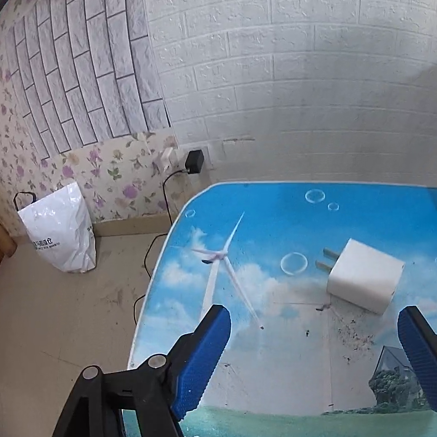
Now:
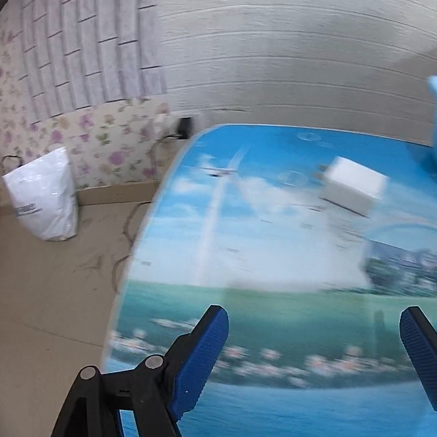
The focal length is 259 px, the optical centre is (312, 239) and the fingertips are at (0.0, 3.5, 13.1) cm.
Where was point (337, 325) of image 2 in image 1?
out of view
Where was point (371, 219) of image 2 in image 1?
[382, 317]
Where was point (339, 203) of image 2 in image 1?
[346, 298]
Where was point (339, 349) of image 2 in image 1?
out of view
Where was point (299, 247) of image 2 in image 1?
[299, 362]
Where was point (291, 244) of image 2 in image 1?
[289, 358]
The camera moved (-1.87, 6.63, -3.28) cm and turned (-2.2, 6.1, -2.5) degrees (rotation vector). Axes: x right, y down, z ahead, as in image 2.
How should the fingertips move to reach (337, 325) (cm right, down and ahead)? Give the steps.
Match in image 1: out of view, so can't triangulate
Estimated depth ≈ 15.3 cm
Right of the camera ≈ 1.5 cm
Down from the camera ≈ 5.3 cm
Offset = (right, down, depth) − fingertips = (1.5, 5.3, 15.3) − (0.0, 3.5, 13.1) = (1.5, 1.8, 2.2) cm
Is that point where the fingertips would close? no
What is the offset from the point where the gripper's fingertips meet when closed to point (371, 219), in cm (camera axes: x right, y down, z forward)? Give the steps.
Match in image 1: (382, 317)
Lens distortion: small
Without the rotation = (382, 317) rotated by (2.2, -6.1, 2.5) degrees = (349, 307)
Parallax in y = 307 − 219 = 88 px
Pixels from centre = 307 − 239 = 68 px
Depth = (focal length × move down − pixels from centre × move ahead) / parallax = (259 × 6.63 − 68 × (-3.28)) / 88 = (1717.17 − (-223.04)) / 88 = 1940.21 / 88 = 22.0 cm
Right of the camera = (x − centre x) × depth / focal length = (371 − 312) × 22.0 / 259 = 5.0 cm
Down from the camera = (y − centre y) × depth / focal length = (219 − 239) × 22.0 / 259 = -1.7 cm
Offset = (right, down, depth) − fingertips = (5.0, -1.7, 22.0) − (0.0, 3.5, 13.1) = (5.0, -5.2, 8.9) cm
Is that point where the fingertips would close? no
